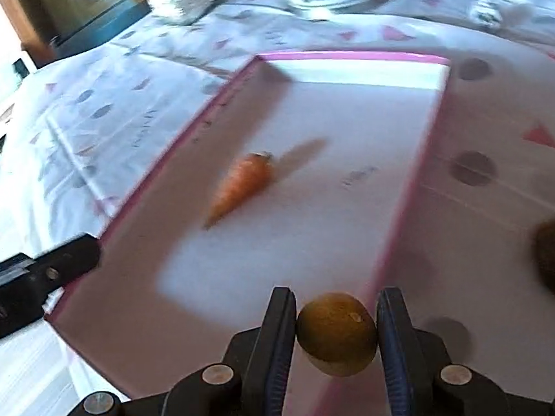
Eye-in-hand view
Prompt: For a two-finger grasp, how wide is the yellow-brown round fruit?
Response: 2.2cm

